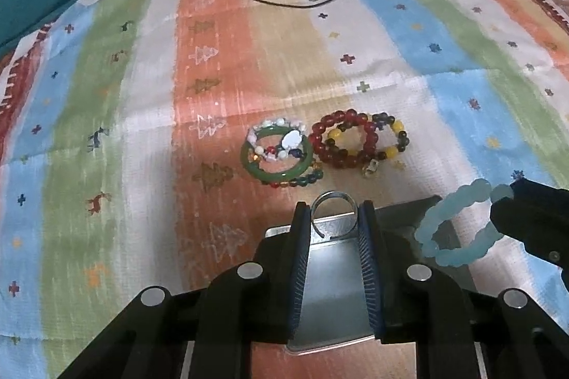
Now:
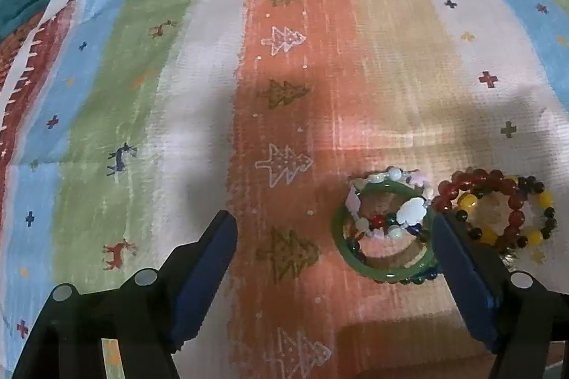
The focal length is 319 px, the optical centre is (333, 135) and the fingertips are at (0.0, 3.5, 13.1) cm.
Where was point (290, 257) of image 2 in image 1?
[215, 177]
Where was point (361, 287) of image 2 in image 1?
[264, 191]
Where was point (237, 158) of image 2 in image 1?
[177, 126]
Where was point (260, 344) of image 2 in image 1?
[198, 236]
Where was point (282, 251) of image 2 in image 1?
[209, 174]
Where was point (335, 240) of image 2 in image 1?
[244, 165]
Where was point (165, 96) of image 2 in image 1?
[125, 97]
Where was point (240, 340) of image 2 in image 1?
[185, 235]
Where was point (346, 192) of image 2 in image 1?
[247, 134]
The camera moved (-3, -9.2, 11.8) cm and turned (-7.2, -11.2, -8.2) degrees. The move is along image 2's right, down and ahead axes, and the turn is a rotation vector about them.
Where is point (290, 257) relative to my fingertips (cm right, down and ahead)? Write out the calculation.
Same point in image 1: (215, 177)
Lens distortion: small
With the camera's turn undone = (215, 177) rotated by (7.2, 11.2, 8.2) degrees = (281, 124)
Shift in y = 124 - 257 = -133 px
Pixels from centre = 124 - 135 = -11 px
Depth = (focal length * move down - pixels from centre * move ahead) / shift = (319 * (-9.2) - (-11) * 11.8) / (-133) = (-2934.8 - (-129.8)) / (-133) = -2805 / (-133) = 21.1 cm
Right of the camera: about -3.0 cm
Down from the camera: about 8.6 cm
Offset = (right, down, depth) - fingertips = (-3.0, 8.6, 21.1) - (0.0, 3.5, 13.1) = (-3.0, 5.1, 8.0) cm
If I closed now, would that point be between the fingertips? no
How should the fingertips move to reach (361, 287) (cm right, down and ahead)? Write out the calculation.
Same point in image 1: (264, 191)
Lens distortion: too large to triangulate
Estimated depth: about 19.4 cm
Right of the camera: about 1.9 cm
Down from the camera: about 10.1 cm
Offset = (right, down, depth) - fingertips = (1.9, 10.1, 19.4) - (0.0, 3.5, 13.1) = (1.9, 6.6, 6.3) cm
If I closed now, would that point be between the fingertips? no
